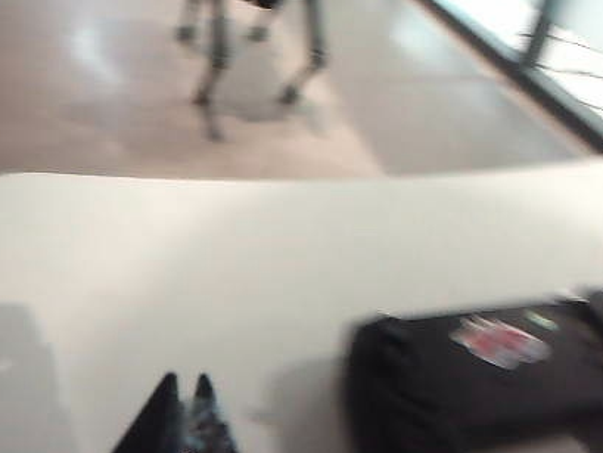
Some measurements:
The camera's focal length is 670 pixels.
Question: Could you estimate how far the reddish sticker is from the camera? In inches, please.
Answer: 16.2

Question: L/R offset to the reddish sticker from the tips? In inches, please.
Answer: right 6.4

